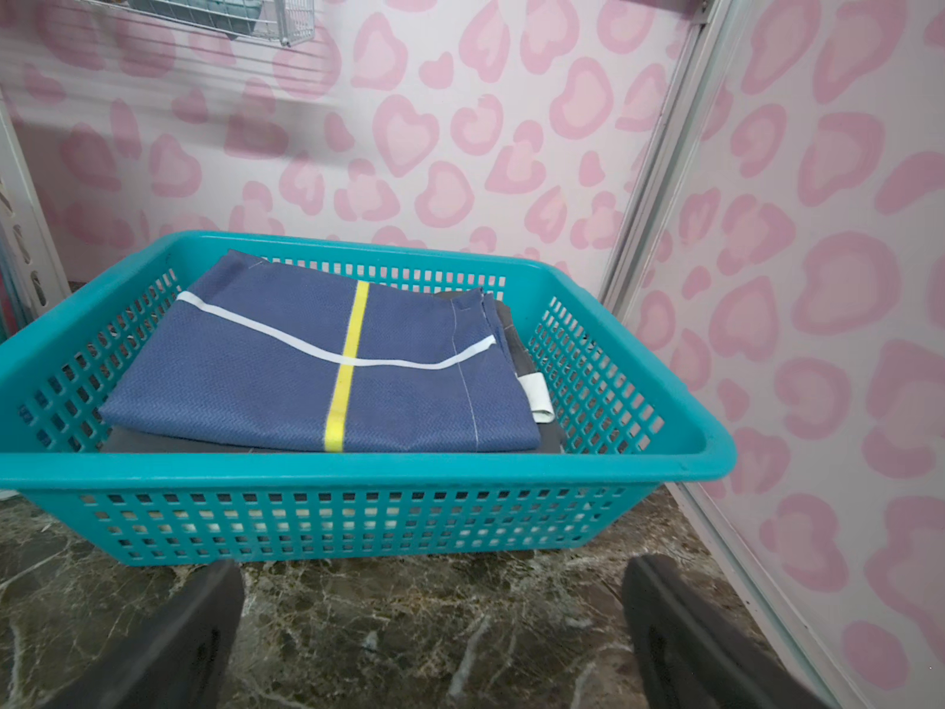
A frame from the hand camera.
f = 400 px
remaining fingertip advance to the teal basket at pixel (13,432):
7.6 cm
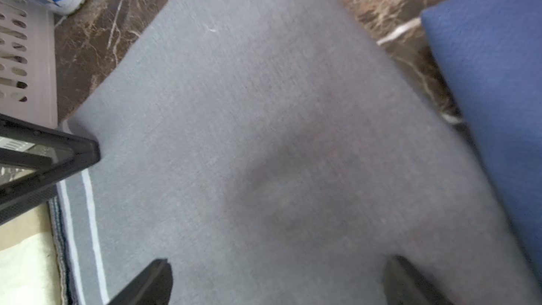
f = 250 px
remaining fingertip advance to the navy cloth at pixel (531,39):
2.2 cm
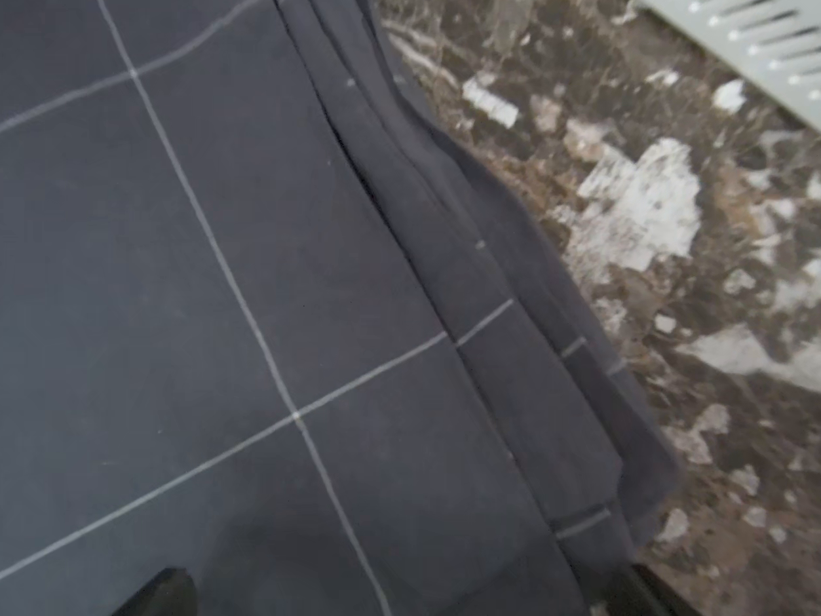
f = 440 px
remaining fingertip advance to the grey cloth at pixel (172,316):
3.7 cm
